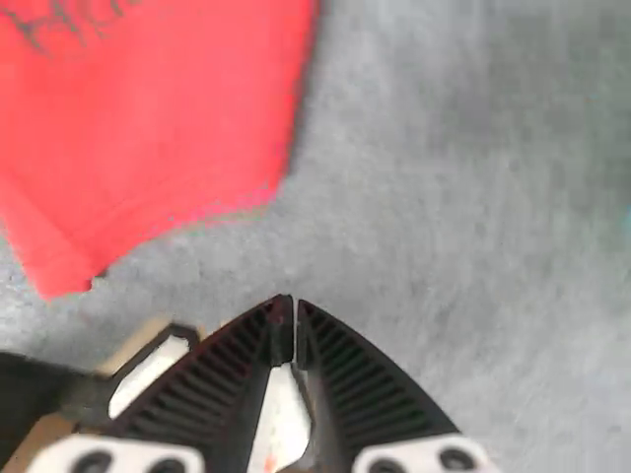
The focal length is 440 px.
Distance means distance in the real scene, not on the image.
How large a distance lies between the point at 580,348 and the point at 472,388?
0.059m

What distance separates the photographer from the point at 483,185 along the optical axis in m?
0.188

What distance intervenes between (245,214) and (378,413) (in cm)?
13.0

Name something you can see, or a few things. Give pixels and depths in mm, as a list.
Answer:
- red shirt (148, 128): 183 mm

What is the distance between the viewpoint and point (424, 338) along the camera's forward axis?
0.230 m

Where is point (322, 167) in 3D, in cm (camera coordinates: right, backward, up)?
(-0.2, -18.7, 2.9)

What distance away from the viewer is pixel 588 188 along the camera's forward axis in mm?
187

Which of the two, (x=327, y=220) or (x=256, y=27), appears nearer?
(x=256, y=27)

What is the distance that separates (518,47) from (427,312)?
124mm

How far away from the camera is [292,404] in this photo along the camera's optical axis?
0.235 metres

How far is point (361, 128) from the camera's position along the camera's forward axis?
178 mm

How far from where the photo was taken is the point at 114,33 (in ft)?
0.541

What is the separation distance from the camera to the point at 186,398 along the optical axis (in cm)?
8.8

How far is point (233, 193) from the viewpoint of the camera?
7.65 inches

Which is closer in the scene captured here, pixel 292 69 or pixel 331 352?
pixel 331 352

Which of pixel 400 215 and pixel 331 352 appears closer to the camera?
pixel 331 352

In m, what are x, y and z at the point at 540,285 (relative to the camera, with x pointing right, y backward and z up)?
(0.101, -0.211, -0.023)

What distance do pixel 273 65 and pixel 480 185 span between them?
0.319 ft
